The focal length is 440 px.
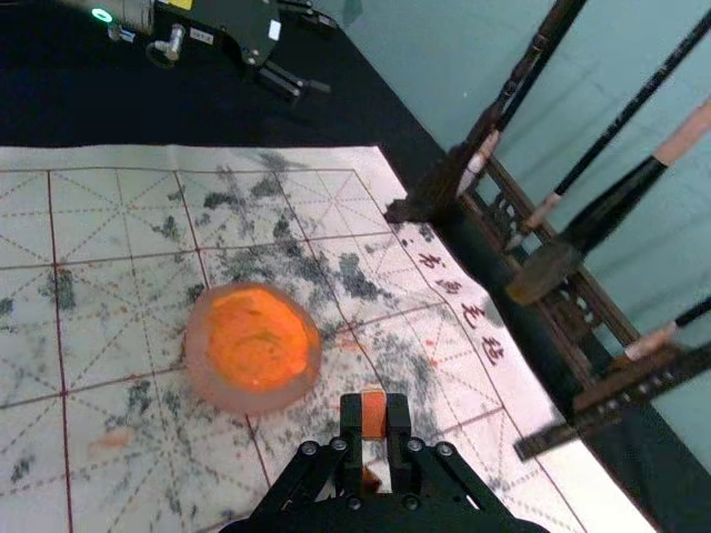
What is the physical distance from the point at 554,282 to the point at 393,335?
0.423 ft

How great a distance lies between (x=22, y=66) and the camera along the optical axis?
16.96 inches

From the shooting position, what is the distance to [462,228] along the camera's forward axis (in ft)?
1.614

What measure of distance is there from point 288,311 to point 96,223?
0.547 feet

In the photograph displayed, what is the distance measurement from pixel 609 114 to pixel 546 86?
0.267 feet

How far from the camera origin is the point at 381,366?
33.1 centimetres

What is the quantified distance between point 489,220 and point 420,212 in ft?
0.270

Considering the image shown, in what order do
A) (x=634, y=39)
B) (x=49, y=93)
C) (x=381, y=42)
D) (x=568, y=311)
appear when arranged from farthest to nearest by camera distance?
(x=381, y=42) → (x=49, y=93) → (x=634, y=39) → (x=568, y=311)

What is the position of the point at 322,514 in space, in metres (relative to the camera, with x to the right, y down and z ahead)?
(-0.007, 0.056, 0.098)

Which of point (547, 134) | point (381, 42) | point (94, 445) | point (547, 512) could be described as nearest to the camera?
point (94, 445)

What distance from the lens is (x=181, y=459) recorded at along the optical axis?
25.2cm

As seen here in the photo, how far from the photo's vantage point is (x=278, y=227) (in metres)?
0.402

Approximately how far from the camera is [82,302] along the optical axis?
0.963 ft

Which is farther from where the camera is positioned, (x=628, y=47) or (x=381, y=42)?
(x=381, y=42)

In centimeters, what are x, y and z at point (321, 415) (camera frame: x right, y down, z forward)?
(-2.1, 10.1, 29.4)

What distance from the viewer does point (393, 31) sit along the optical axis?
2.181ft

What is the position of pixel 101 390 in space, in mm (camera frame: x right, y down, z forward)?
(-152, 75, 263)

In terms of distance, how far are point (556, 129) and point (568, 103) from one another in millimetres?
27

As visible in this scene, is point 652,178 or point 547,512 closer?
point 652,178

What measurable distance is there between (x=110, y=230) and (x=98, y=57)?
0.872 ft

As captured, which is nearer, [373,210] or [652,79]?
[652,79]

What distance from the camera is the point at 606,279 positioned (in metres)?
0.434

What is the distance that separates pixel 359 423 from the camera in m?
0.145
